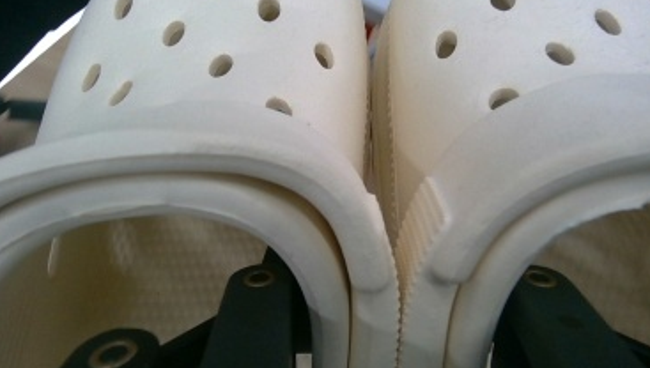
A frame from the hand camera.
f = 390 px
Please estimate how far point [429, 99] lies from point [450, 305]. Answer in m.
0.046 metres
what is distance of point [429, 99] to the camera
Answer in m.
0.087 metres
Which of point [213, 34] and point [468, 275] is at the greater distance from the camera?
point [213, 34]
When you look at this photo, can you tell me which of the two, point [450, 305] or point [199, 11], is positioned farther away from the camera that took it?
point [199, 11]
